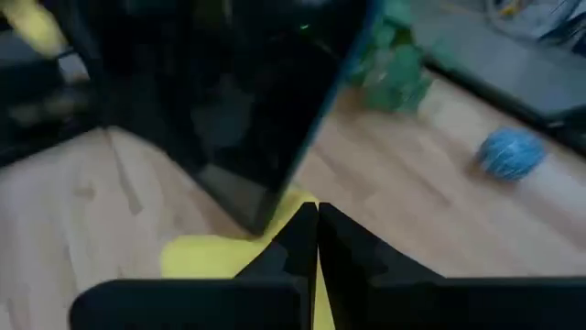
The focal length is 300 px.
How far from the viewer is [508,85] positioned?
469mm

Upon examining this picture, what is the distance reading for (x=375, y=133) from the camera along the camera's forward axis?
431 mm

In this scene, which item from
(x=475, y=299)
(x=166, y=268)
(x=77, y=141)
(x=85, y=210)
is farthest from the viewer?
(x=77, y=141)

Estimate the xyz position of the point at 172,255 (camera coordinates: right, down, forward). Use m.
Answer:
(-0.132, 0.098, 0.327)

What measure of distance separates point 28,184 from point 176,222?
225mm

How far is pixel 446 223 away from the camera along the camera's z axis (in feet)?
1.114

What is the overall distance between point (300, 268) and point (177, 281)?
0.031m

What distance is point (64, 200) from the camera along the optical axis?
0.382m

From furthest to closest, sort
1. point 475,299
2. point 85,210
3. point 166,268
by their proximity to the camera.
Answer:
1. point 85,210
2. point 166,268
3. point 475,299

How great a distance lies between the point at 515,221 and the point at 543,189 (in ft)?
0.220

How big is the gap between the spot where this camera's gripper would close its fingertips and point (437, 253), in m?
0.265

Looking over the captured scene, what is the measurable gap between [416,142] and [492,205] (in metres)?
0.122

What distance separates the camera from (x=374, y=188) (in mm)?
373

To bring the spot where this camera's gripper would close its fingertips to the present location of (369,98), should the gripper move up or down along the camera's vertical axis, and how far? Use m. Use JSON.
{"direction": "up", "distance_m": 0.117}

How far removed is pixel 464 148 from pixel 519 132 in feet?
0.208

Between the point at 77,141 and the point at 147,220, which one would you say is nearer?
the point at 147,220

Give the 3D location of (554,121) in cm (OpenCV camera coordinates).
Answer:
(35.9, -6.2, 40.4)

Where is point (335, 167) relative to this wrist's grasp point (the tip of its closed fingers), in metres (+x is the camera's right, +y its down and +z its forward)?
(0.047, -0.018, 0.287)

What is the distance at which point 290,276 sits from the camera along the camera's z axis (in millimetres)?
58

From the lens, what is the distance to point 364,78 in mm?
429

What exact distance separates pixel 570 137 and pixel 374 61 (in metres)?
0.276

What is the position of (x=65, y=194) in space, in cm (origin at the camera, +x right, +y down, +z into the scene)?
(-29.7, 3.7, 38.7)

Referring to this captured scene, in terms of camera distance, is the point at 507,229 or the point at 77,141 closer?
the point at 507,229

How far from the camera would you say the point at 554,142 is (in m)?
0.405

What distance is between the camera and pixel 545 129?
1.341 ft

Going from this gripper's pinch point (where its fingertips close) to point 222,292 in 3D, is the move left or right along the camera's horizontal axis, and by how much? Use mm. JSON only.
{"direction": "left", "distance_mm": 19}

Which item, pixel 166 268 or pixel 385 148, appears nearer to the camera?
pixel 166 268
